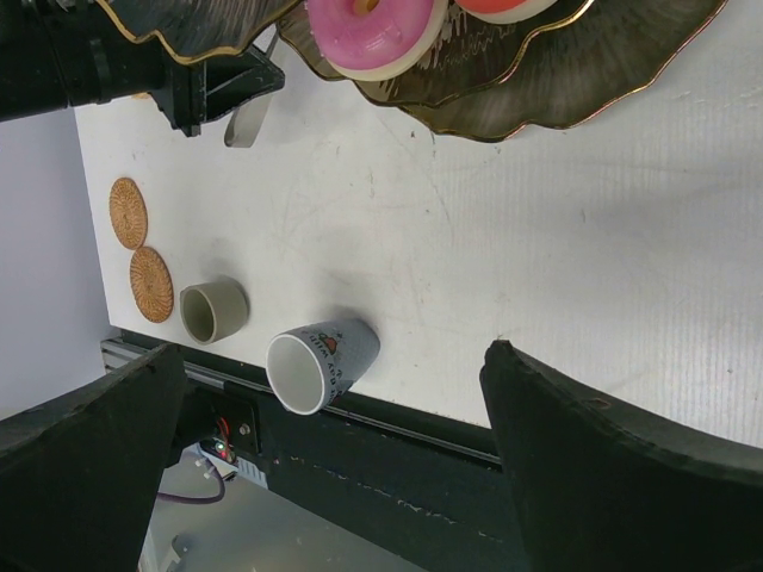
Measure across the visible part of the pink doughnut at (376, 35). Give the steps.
Real span ≈ 5.5 cm
Edges: (316, 40), (434, 40)
Apparent span = 434 - 316 = 118 px
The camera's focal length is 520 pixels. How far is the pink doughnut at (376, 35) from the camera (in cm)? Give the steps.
Distance from the camera = focal length * real span / apparent span = 520 * 5.5 / 118 = 24.2 cm
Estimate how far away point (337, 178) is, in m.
0.458
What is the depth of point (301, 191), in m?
0.490
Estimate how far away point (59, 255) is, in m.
0.807
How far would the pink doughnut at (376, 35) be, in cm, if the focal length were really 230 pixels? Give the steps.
Distance from the camera = focal length * real span / apparent span = 230 * 5.5 / 118 = 10.7 cm
